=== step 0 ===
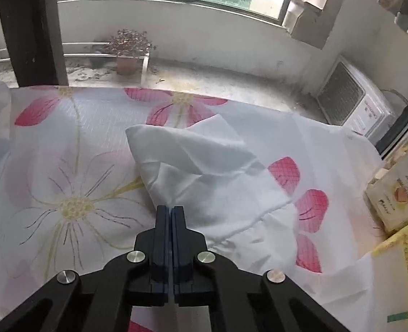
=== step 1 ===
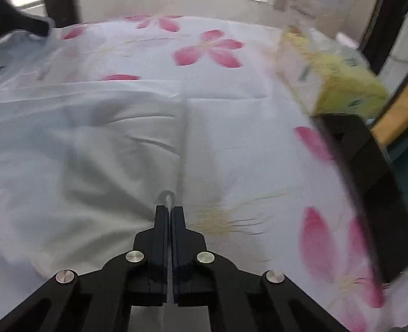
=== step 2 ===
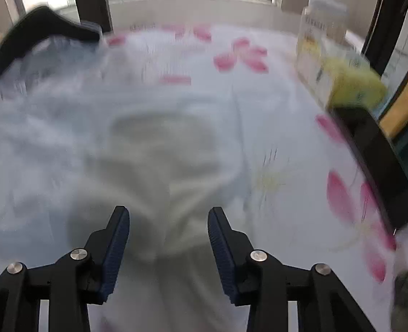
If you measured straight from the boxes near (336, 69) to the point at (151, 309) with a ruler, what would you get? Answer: 29.5 cm
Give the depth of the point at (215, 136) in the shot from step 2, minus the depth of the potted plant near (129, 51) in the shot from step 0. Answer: -100.8 cm
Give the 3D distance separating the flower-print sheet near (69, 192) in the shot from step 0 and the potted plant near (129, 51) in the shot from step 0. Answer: 135.0 cm
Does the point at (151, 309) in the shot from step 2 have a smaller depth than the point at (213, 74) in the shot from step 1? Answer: Yes
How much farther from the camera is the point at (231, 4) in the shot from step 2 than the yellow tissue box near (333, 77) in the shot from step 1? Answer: 125.6 cm
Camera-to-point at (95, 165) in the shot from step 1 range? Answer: 13.3 cm
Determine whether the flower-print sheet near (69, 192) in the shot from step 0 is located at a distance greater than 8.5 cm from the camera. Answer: Yes
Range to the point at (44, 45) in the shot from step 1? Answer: 22.0 cm
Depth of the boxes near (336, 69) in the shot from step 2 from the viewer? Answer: 21.4 cm
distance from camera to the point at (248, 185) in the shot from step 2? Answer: 17.9 cm
